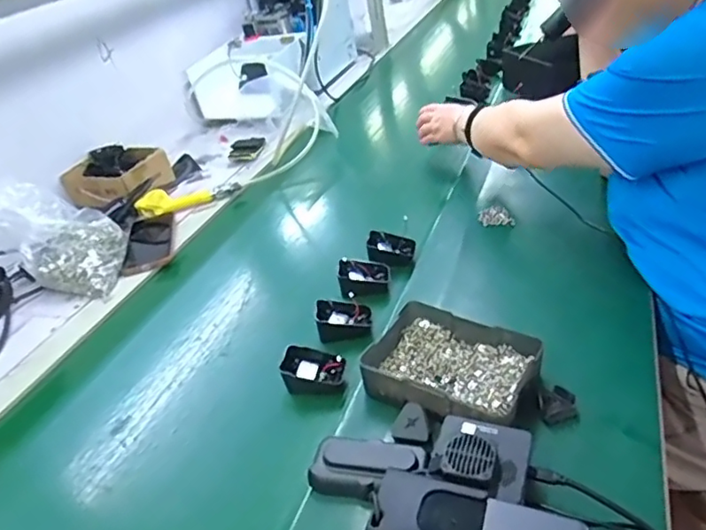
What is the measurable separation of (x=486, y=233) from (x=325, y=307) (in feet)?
0.952

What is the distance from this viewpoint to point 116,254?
0.893 meters

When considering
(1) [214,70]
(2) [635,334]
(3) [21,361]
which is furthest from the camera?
(1) [214,70]

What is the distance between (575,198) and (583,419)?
0.386 metres

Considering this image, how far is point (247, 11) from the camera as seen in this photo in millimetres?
1543

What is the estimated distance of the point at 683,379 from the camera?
2.156 feet

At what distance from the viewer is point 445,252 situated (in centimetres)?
79.8

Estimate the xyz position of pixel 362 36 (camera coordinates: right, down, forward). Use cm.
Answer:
(3.2, -70.3, 175.9)

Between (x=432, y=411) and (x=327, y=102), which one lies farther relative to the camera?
(x=327, y=102)

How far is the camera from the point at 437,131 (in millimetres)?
976

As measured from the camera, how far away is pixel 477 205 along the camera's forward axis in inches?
36.60

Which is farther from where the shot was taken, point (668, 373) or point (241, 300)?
point (241, 300)

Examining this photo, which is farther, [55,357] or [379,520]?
[55,357]

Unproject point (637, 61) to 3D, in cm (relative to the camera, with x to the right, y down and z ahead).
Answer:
(30.0, -21.5, 58.4)

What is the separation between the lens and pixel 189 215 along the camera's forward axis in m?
1.023

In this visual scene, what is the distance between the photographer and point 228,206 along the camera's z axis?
1.058 m

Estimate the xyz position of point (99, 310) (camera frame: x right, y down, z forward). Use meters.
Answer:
(-0.355, 0.064, 0.828)

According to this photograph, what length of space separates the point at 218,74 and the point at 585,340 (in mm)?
1117

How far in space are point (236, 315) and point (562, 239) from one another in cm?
46.5

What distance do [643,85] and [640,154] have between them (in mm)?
73

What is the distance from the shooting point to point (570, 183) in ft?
2.719

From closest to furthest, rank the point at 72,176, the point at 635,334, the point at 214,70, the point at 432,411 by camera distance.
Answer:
the point at 432,411 → the point at 635,334 → the point at 72,176 → the point at 214,70

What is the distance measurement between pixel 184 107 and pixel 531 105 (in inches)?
35.65
